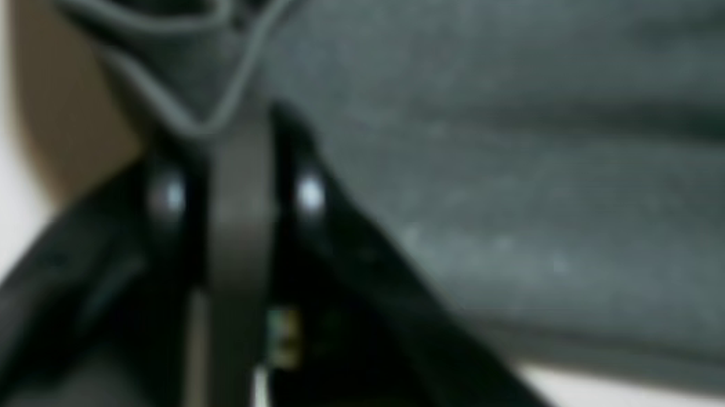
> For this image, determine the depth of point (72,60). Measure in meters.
About 0.104 m.
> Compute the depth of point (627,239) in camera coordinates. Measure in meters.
Point (627,239) sits about 0.151 m away.
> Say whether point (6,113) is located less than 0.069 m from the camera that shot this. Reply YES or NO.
NO.
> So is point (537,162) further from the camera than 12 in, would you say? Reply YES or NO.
NO.
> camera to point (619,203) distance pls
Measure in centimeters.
The depth is 15.1 cm.
